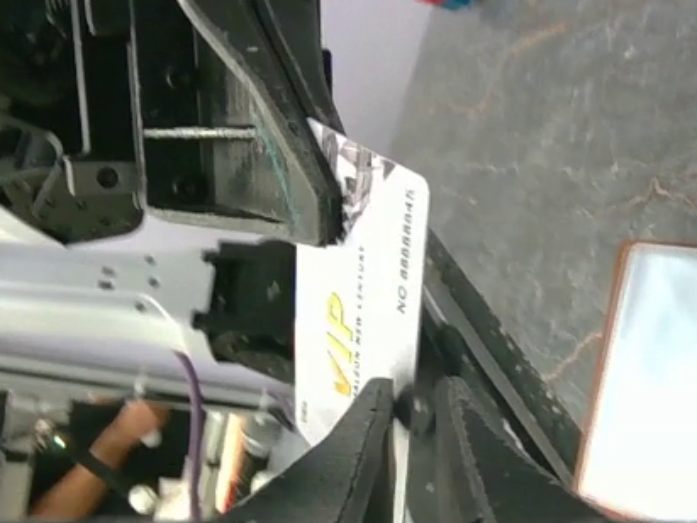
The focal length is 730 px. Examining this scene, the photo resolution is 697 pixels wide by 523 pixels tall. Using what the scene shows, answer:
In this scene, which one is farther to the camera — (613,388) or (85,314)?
(85,314)

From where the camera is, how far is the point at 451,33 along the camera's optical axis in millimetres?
621

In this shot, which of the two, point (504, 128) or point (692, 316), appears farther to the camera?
point (504, 128)

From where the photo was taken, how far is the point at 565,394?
1.110ft

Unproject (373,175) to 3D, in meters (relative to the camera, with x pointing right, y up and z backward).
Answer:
(0.005, 0.017, -0.147)

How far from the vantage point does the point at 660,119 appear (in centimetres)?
31.3

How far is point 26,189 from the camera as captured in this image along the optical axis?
34.3cm

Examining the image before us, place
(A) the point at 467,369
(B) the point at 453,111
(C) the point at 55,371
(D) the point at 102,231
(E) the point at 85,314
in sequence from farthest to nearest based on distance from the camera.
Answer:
(C) the point at 55,371 > (B) the point at 453,111 > (E) the point at 85,314 > (A) the point at 467,369 > (D) the point at 102,231

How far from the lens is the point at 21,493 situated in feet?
2.89

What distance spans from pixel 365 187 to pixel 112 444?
57.86 inches

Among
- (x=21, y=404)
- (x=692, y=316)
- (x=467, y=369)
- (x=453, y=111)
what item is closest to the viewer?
(x=692, y=316)

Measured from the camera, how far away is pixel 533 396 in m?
0.37

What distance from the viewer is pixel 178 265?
0.50 m

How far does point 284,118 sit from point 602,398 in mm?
160

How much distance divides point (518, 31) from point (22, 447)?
0.72 m

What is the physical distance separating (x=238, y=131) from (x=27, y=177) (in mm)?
187

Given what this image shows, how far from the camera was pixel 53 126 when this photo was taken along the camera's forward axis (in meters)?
0.31

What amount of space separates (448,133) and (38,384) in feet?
1.67

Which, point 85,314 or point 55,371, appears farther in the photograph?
point 55,371

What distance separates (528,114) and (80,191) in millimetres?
302

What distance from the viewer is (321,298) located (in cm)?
17.5

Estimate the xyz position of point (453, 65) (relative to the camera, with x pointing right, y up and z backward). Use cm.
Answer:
(8.7, 15.8, -59.7)

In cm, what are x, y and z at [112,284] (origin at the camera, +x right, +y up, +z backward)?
(-15.1, -1.6, -49.1)
